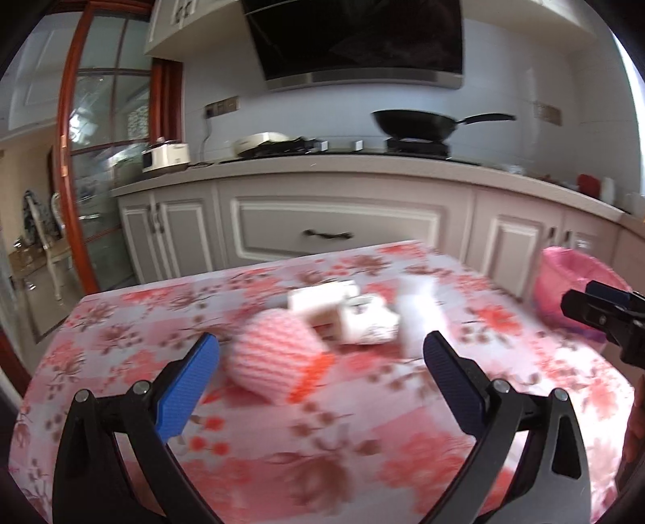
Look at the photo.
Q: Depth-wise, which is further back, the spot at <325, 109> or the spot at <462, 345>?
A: the spot at <325, 109>
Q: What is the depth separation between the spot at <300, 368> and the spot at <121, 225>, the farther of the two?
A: 984 mm
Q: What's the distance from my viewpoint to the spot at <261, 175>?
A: 645 mm
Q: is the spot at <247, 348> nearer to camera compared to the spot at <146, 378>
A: yes
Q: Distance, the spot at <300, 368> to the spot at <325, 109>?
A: 1168 mm
